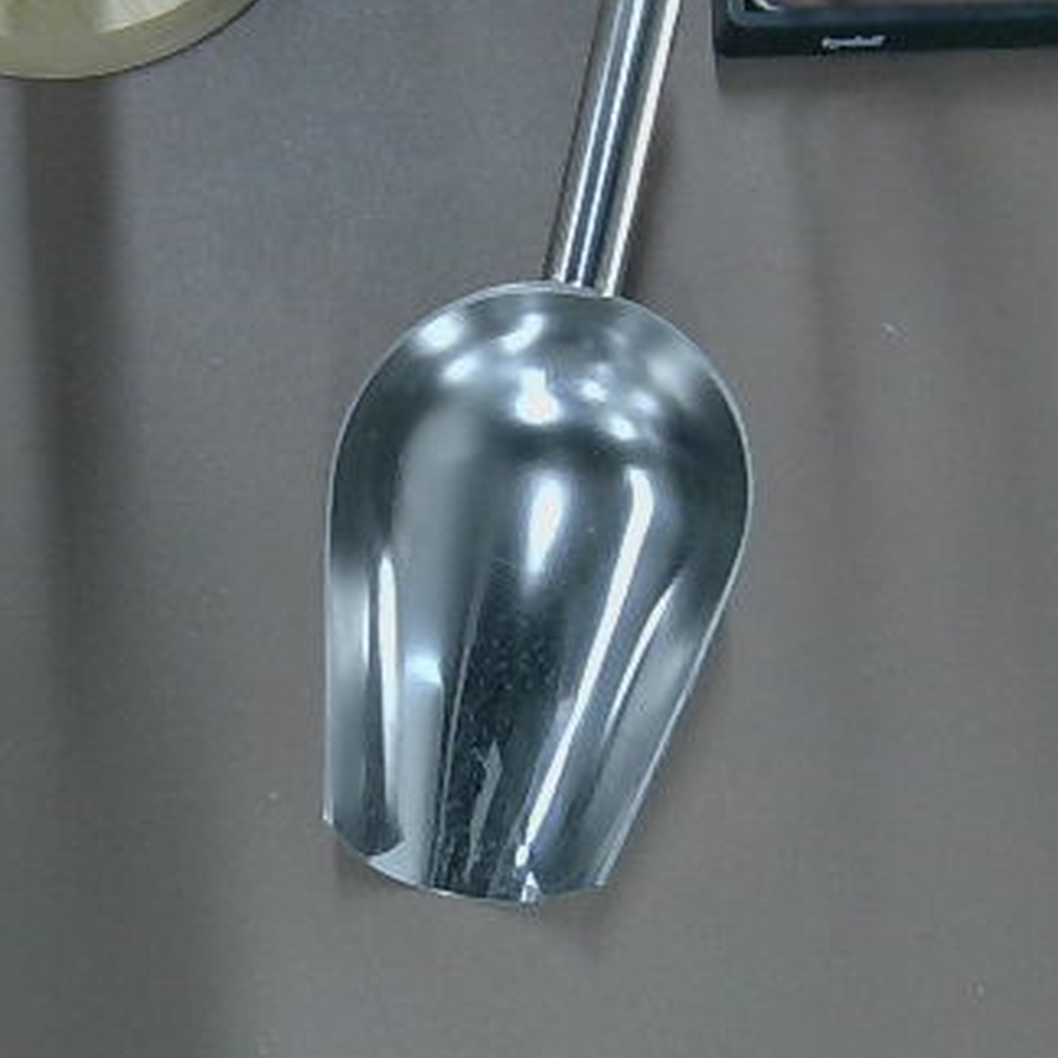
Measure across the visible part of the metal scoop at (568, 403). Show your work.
Physical span ≈ 8.4 cm
Opposite edges: (357, 403), (729, 403)
Span in pixels = 729 − 357 = 372 px
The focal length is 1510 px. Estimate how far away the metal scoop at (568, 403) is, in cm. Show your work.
Distance from the camera = focal length × physical span / span in pixels = 1510 × 8.4 / 372 = 34.1 cm
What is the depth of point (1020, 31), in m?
0.385
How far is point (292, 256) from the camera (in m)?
0.391
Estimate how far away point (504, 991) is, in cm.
37.8
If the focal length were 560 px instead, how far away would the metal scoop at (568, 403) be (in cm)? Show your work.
Distance from the camera = focal length × physical span / span in pixels = 560 × 8.4 / 372 = 12.6 cm
